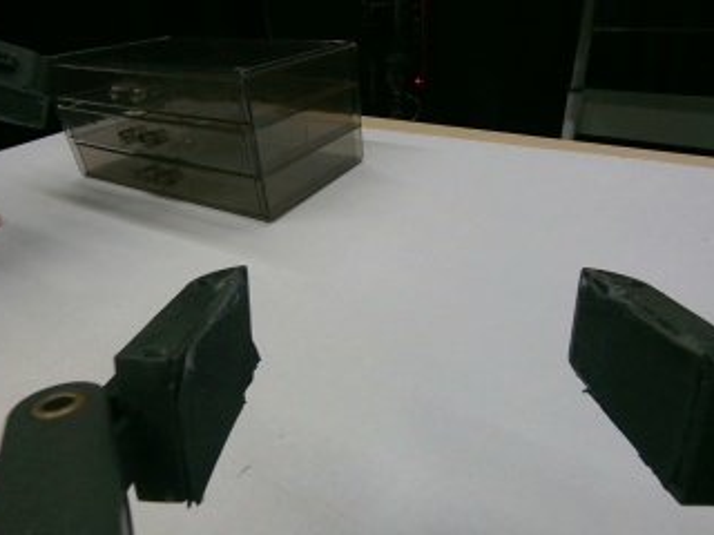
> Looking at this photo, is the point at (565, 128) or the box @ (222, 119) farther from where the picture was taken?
point at (565, 128)
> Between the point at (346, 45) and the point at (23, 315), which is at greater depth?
point at (346, 45)
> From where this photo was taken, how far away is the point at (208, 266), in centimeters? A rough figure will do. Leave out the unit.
31
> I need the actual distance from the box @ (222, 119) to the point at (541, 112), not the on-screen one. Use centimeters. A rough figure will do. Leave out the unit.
140
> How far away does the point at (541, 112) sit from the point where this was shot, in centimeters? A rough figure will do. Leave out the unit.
150
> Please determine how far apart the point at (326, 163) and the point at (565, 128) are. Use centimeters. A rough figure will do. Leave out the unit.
129
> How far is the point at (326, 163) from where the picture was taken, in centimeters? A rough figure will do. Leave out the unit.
40
